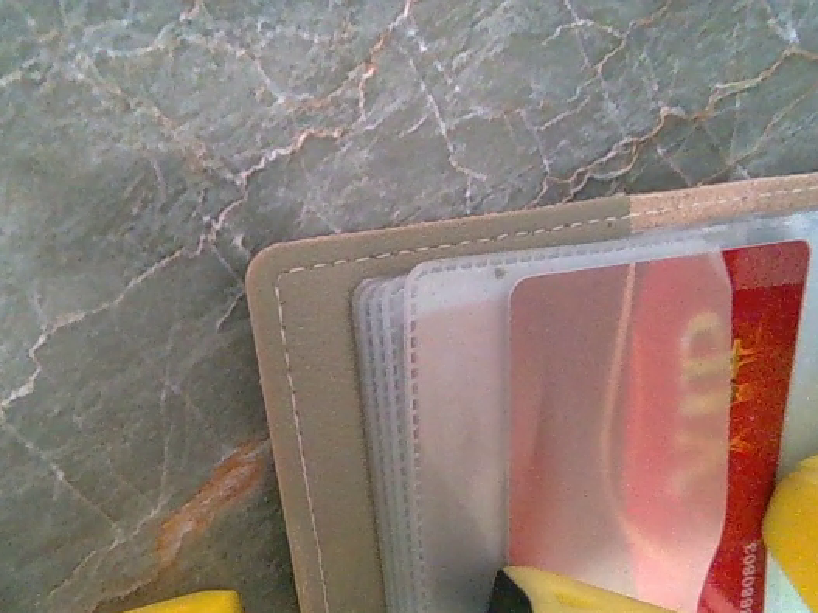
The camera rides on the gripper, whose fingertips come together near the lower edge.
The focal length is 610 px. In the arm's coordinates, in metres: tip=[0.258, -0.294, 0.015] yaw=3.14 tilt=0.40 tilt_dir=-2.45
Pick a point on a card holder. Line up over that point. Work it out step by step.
Card holder: at (297, 466)
Going straight down, the gripper lands at: (359, 587)
Error right in the picture ≈ -0.009 m
Error up in the picture ≈ 0.021 m
Picture right, in the arm's axes = (cos(yaw), sin(yaw)) = (cos(3.14), sin(3.14)) = (-1.000, 0.002)
Picture up, in the arm's axes = (-sin(yaw), cos(yaw)) = (-0.002, -1.000)
Move = error right * picture right + error up * picture up = -0.009 * (-1.000, 0.002) + 0.021 * (-0.002, -1.000) = (0.009, -0.021) m
New position = tip + move = (0.258, -0.294) + (0.009, -0.021) = (0.267, -0.315) m
Distance to move = sqrt(0.009^2 + (-0.021)^2) = 0.023 m
Lined up already (within 0.02 m)? 0.023 >= 0.02, so no
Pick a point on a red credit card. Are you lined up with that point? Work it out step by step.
Red credit card: at (747, 388)
Going straight down, the gripper lands at: (359, 587)
Error right in the picture ≈ 0.066 m
Error up in the picture ≈ 0.028 m
Picture right, in the arm's axes = (cos(yaw), sin(yaw)) = (cos(3.14), sin(3.14)) = (-1.000, 0.002)
Picture up, in the arm's axes = (-sin(yaw), cos(yaw)) = (-0.002, -1.000)
Move = error right * picture right + error up * picture up = 0.066 * (-1.000, 0.002) + 0.028 * (-0.002, -1.000) = (-0.066, -0.028) m
New position = tip + move = (0.258, -0.294) + (-0.066, -0.028) = (0.192, -0.322) m
Distance to move = sqrt((-0.066)^2 + (-0.028)^2) = 0.072 m
Lined up (within 0.02 m)? 0.072 >= 0.02, so no
